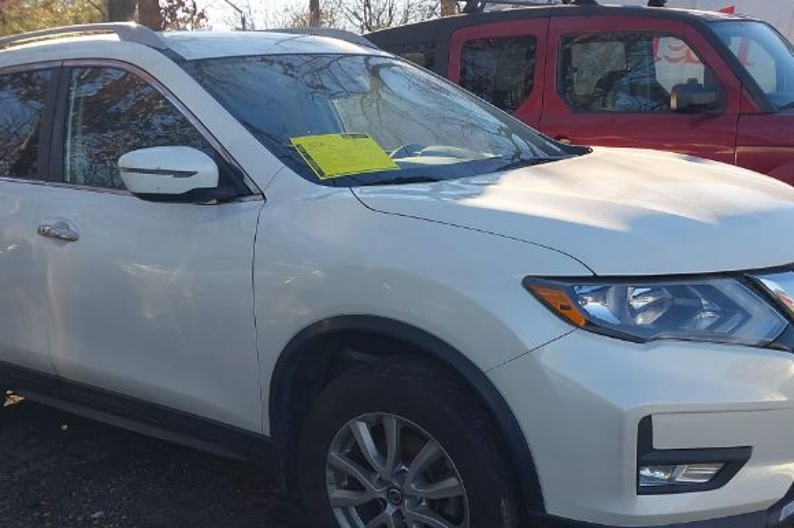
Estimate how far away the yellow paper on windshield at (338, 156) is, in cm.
311.5
